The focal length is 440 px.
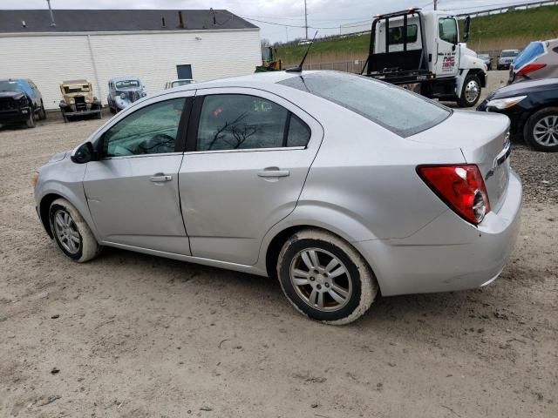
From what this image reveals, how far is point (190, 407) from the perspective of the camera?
2420 millimetres

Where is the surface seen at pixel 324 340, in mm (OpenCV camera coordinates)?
(298, 855, 2891)

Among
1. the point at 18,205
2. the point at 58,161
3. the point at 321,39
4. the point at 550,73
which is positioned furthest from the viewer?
the point at 321,39

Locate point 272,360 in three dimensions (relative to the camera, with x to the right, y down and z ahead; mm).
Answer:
(-41, 939, 2754)

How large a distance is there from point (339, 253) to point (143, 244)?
6.07 ft

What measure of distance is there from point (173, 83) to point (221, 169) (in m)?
16.8

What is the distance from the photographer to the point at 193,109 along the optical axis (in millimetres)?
3350

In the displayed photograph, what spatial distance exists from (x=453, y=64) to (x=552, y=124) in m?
6.78

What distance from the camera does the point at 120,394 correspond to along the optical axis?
2.56m

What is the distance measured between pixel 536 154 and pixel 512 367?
533 centimetres

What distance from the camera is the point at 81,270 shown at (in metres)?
4.27

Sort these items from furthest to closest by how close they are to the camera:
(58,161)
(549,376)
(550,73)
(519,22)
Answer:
(519,22) > (550,73) > (58,161) > (549,376)

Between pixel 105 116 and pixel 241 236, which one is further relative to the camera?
pixel 105 116

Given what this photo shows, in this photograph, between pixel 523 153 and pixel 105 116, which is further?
pixel 105 116

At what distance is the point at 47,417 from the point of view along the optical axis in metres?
2.42

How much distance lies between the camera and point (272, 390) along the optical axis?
8.18 ft

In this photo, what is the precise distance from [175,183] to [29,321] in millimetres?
1563

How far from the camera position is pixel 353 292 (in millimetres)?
2832

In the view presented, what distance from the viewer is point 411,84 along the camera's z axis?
13.1m

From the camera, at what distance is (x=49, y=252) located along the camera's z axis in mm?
4777

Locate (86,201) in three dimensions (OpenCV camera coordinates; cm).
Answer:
(-174, -7, 402)

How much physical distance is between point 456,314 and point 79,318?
9.11ft

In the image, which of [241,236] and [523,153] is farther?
[523,153]
